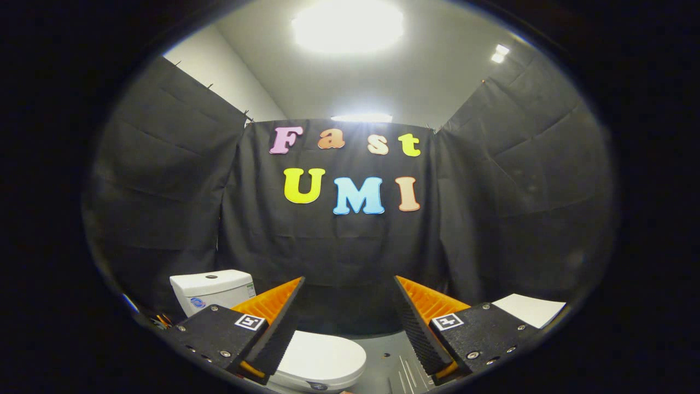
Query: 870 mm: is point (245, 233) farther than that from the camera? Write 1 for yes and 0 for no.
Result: 1
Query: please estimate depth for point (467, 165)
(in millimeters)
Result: Roughly 950 mm
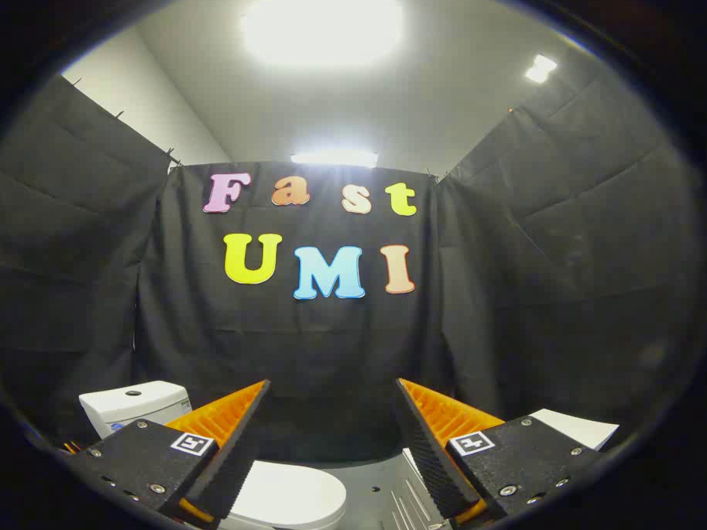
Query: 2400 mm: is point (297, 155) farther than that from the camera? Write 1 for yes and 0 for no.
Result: 1
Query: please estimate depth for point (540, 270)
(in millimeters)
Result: Roughly 673 mm
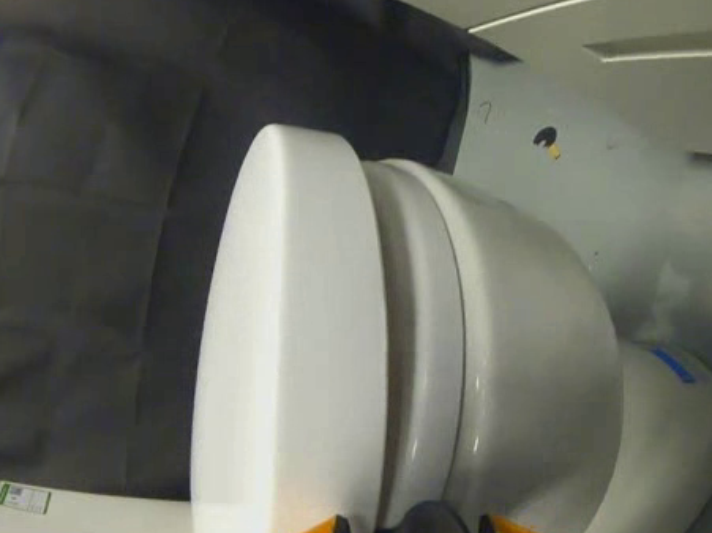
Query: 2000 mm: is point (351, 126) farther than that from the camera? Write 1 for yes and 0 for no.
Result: 0
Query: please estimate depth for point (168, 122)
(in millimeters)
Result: Roughly 921 mm
